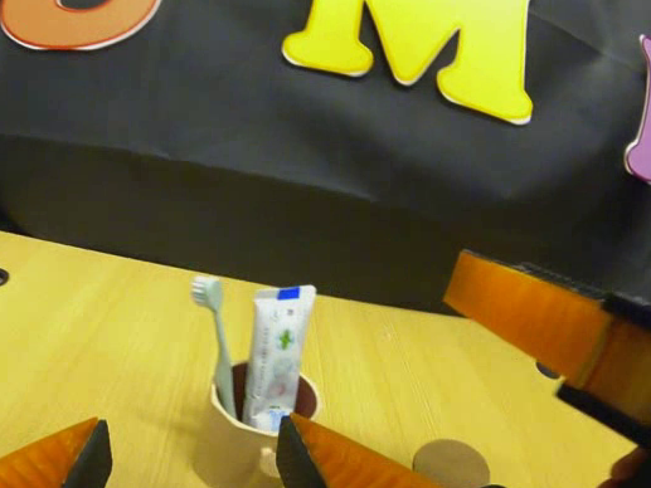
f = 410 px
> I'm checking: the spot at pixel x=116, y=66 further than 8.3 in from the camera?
Yes.
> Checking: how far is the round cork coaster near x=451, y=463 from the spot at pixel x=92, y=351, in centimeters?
About 35.5 cm.
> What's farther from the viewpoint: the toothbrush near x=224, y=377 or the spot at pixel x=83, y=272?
The spot at pixel x=83, y=272.
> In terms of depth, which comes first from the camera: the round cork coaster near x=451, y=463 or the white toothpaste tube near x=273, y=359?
The white toothpaste tube.
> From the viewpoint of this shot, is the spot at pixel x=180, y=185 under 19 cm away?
No.
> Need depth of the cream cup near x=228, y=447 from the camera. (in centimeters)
About 20.4 cm.
